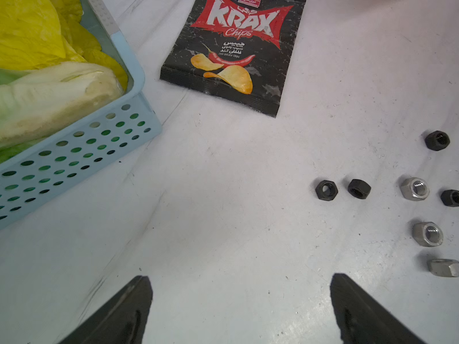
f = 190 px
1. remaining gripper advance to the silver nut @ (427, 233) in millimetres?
105
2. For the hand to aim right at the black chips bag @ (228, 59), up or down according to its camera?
up
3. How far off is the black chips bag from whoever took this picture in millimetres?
253
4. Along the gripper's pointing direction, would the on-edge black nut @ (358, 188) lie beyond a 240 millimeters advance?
no
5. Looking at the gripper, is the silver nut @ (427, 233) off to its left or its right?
right
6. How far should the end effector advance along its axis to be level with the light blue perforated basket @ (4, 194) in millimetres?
83
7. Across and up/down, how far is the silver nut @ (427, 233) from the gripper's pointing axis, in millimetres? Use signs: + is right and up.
[223, -71]
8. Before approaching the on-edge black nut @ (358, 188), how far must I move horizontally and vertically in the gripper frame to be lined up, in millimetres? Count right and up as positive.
[140, -24]
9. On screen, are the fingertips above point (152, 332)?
yes
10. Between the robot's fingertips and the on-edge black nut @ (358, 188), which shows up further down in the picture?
the robot's fingertips
